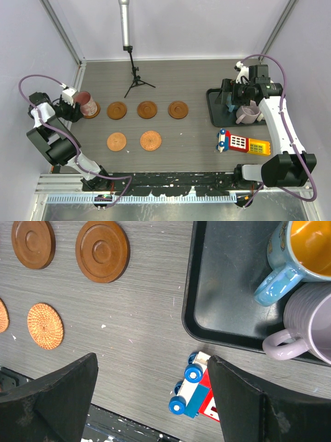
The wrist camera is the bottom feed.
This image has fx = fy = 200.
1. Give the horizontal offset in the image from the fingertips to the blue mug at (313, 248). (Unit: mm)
Should be 206 millimetres right.
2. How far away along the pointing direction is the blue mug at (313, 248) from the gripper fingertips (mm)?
Looks like 163 millimetres.
